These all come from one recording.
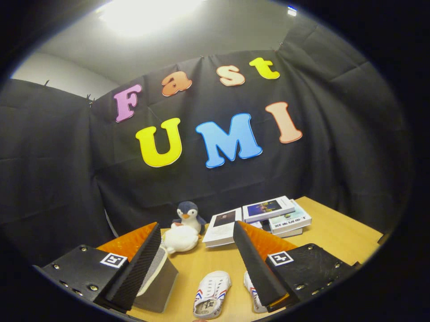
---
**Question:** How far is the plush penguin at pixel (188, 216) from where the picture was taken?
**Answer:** Maybe 0.648 metres.

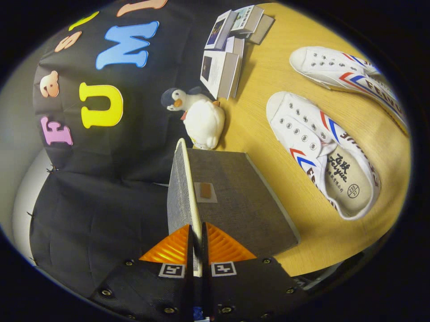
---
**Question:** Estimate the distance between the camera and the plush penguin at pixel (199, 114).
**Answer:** 0.452 metres, roughly.

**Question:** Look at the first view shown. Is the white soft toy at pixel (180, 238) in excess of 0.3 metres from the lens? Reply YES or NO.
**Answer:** YES

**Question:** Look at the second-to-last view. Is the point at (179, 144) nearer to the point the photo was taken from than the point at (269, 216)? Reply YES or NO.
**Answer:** NO

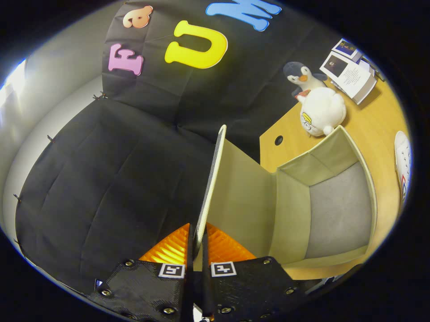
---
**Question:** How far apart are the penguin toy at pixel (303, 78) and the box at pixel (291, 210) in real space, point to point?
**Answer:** I'd say 0.473 metres.

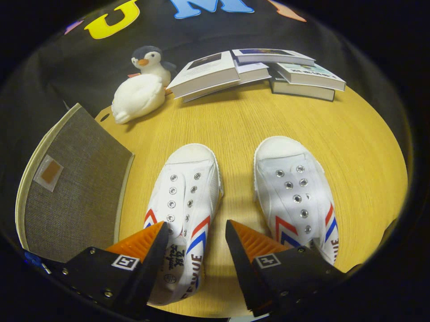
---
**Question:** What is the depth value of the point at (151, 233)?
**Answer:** Roughly 0.102 metres.

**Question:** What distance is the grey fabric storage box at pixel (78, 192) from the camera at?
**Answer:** 0.131 metres, roughly.

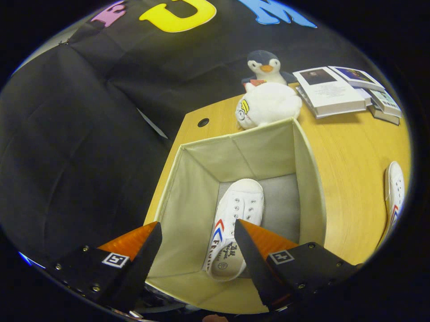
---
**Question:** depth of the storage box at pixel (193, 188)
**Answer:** 0.265 metres from the camera.

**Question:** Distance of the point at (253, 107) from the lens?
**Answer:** Roughly 0.352 metres from the viewpoint.

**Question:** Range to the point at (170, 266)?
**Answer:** The depth is 0.170 metres.

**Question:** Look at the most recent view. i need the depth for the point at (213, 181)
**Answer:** Approximately 0.327 metres.

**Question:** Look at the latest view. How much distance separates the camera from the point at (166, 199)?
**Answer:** The depth is 0.205 metres.

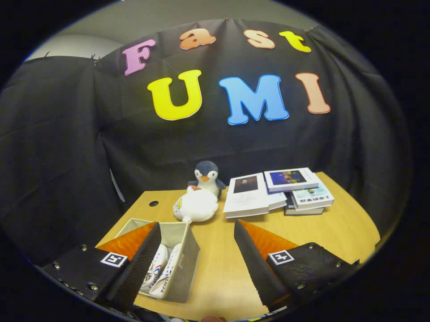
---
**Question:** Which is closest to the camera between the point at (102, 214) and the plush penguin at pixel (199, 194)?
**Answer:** The plush penguin at pixel (199, 194) sits closer.

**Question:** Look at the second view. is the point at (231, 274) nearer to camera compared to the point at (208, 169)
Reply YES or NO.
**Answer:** YES

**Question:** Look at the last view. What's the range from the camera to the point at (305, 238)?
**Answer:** About 0.367 metres.

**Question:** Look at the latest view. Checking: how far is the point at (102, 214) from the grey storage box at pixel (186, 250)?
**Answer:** The distance is about 0.913 metres.

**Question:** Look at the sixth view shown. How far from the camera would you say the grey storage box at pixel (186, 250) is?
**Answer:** Looks like 0.290 metres.

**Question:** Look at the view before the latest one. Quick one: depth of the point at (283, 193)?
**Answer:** About 0.266 metres.

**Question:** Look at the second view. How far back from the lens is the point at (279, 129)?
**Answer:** Estimated at 0.200 metres.

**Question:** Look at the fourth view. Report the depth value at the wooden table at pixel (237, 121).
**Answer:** Its depth is about 0.272 metres.

